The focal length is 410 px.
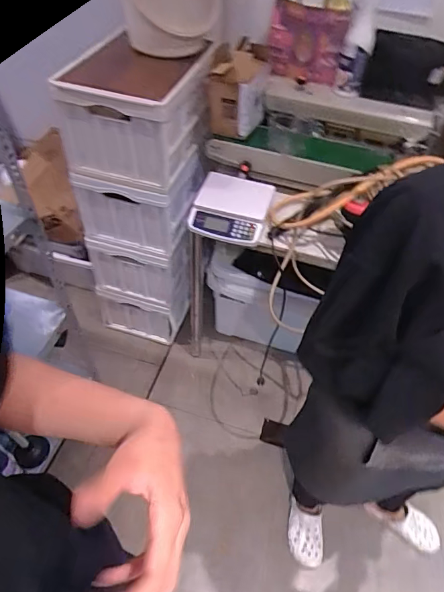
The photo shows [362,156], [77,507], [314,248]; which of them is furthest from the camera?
[362,156]

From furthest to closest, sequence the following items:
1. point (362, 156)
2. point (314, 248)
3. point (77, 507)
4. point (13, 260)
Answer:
1. point (13, 260)
2. point (362, 156)
3. point (314, 248)
4. point (77, 507)

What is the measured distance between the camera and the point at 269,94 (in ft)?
4.101

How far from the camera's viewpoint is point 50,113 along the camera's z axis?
3.881 feet

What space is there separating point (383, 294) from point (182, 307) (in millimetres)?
1283

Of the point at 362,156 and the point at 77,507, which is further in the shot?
the point at 362,156

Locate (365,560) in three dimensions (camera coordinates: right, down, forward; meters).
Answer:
(0.464, 0.852, 1.331)

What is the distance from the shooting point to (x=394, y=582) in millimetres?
1281

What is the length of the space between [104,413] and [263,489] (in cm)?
114.1

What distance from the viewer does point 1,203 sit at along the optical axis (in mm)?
897

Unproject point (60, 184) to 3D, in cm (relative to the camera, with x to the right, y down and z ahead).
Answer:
(-67.8, -46.7, 173.5)

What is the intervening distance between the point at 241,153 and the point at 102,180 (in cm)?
43.9

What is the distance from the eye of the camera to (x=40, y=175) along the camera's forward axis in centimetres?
175.3

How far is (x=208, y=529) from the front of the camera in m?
1.354

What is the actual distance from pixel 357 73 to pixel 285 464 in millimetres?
1291

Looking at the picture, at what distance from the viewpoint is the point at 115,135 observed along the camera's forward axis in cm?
115.9

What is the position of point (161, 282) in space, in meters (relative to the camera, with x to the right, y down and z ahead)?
(-0.221, -0.051, 1.519)

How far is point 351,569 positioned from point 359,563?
1.27 inches

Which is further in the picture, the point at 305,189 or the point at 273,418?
the point at 273,418

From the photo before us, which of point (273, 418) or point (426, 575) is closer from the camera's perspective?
point (426, 575)

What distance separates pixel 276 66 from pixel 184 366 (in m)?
1.154

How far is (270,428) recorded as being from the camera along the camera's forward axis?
157.5cm

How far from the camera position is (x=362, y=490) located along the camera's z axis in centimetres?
87.8
